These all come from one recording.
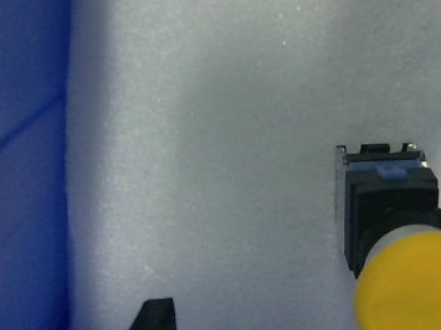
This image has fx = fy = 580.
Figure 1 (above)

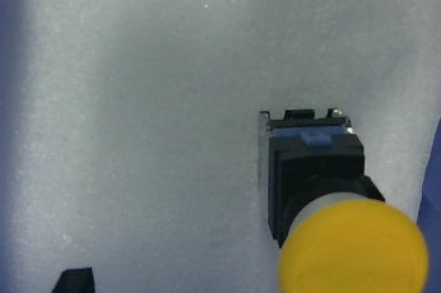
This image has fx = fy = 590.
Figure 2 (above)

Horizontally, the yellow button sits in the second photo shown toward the right.
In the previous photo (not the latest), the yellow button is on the right.
